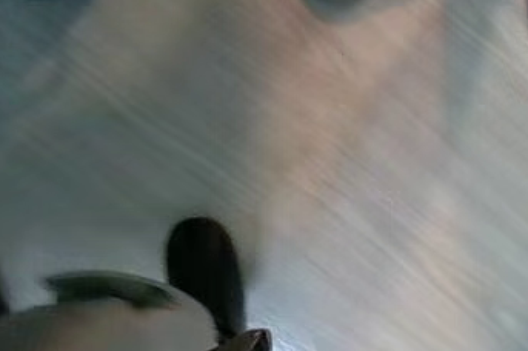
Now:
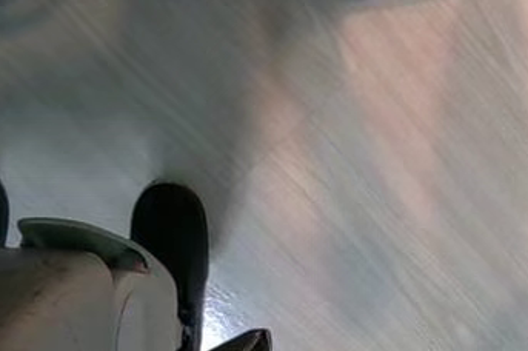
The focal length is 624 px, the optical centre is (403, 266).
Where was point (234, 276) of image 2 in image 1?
[270, 298]
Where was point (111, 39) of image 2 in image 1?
[121, 92]
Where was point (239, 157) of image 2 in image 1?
[257, 182]
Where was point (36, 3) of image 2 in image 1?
[50, 73]
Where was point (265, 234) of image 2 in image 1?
[294, 252]
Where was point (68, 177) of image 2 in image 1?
[102, 228]
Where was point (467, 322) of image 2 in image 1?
[509, 308]
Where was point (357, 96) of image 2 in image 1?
[360, 103]
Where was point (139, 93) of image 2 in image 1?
[154, 138]
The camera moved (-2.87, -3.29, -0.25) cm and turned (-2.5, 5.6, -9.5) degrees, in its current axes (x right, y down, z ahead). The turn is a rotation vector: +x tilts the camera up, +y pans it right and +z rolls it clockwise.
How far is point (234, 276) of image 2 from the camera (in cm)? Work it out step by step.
In image 1: (270, 298)
Lens distortion: small
Without the rotation = (270, 298) rotated by (2.5, -5.6, 9.5) degrees = (204, 243)
Disparity in y = 243 - 276 = -33 px
Pixels from centre = 243 - 266 = -23 px
Depth = (focal length * move down - pixels from centre * move ahead) / disparity = (624 * (-3.29) - (-23) * (-0.25)) / (-33) = (-2052.96 - 5.75) / (-33) = -2058.71 / (-33) = 62.4 cm
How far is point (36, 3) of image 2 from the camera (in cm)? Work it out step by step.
In image 1: (50, 73)
Lens distortion: small
Without the rotation = (50, 73) rotated by (2.5, -5.6, 9.5) degrees = (1, -36)
Disparity in y = -36 - 3 = -39 px
Pixels from centre = -36 - 266 = -302 px
Depth = (focal length * move down - pixels from centre * move ahead) / disparity = (624 * (-3.29) - (-302) * (-0.25)) / (-39) = (-2052.96 - 75.5) / (-39) = -2128.46 / (-39) = 54.6 cm
